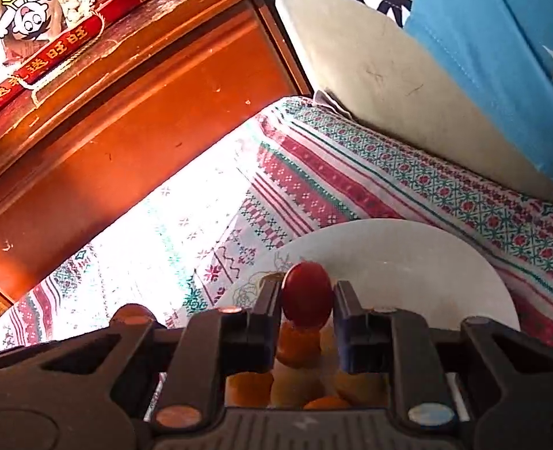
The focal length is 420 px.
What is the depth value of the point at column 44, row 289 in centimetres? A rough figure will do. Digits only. 42
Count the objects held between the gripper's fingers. There is one object held between the gripper's fingers.
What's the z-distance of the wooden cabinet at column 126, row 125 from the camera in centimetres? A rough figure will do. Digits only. 40
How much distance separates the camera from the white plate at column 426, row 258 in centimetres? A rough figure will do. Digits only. 25
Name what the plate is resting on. a patterned cloth
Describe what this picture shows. A black gripper holds a small dark red, rounded object above a white plate with several orange and pale rounded items, on a patterned cloth beside a reddish-brown wooden surface.
